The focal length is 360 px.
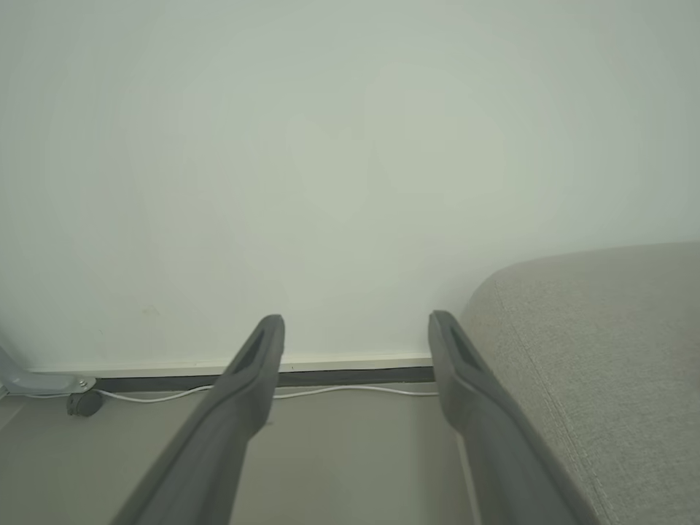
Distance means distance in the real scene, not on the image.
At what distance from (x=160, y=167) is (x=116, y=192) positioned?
0.10 m

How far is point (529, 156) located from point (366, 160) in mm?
231

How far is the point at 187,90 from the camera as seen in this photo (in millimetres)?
506

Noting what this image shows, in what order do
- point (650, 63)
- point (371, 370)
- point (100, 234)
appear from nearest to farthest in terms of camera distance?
point (650, 63), point (100, 234), point (371, 370)

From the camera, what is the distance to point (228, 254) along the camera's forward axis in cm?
62.5

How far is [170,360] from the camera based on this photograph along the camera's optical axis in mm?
761

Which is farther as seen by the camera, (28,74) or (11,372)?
(11,372)

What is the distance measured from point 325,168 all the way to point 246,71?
0.16 meters

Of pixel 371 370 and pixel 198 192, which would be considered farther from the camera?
pixel 371 370

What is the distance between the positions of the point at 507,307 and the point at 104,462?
29.81 inches

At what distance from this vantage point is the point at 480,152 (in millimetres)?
519

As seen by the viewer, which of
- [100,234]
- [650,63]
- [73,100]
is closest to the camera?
[650,63]

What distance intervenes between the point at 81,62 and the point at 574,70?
65.2cm

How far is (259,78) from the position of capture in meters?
0.49

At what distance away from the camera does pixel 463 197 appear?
55.2 centimetres

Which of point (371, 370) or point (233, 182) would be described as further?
point (371, 370)

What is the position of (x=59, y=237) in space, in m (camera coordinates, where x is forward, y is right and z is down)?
(0.630, -0.515, -0.045)

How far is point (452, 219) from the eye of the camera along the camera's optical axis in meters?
0.57

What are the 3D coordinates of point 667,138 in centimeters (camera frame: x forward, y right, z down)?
(49.2, 43.7, -17.2)

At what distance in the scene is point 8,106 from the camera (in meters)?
0.53

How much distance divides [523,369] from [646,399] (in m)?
0.09

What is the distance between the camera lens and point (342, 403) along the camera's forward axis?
2.311ft

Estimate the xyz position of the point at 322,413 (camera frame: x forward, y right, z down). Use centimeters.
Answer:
(68.6, -5.5, 29.8)
